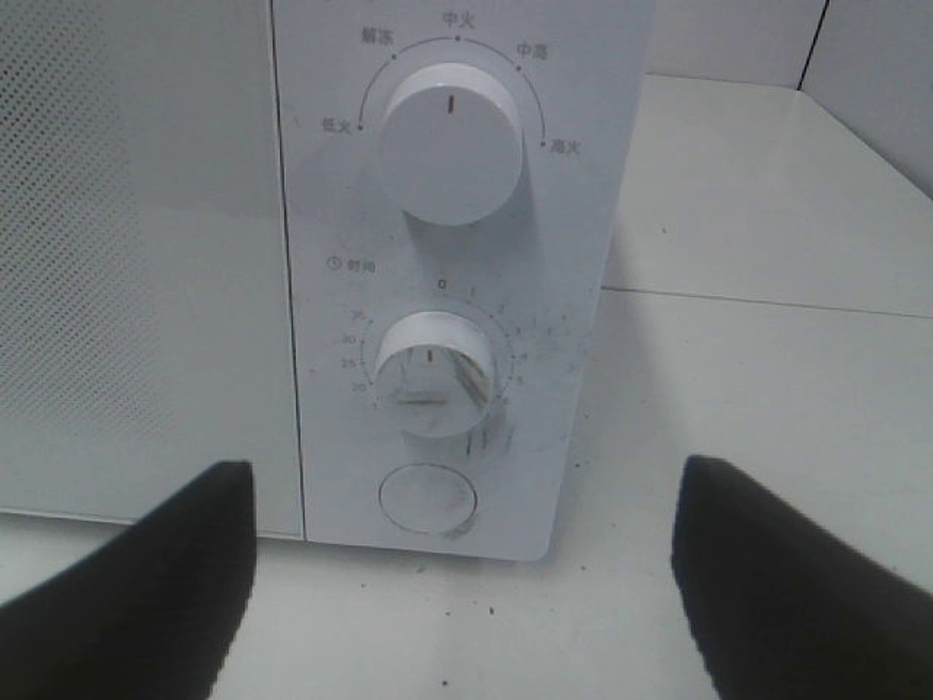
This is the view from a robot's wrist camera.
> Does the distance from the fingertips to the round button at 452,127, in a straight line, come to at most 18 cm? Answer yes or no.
Yes.
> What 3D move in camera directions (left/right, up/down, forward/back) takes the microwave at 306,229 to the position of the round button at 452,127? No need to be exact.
4 cm to the right, 2 cm up and 4 cm back.
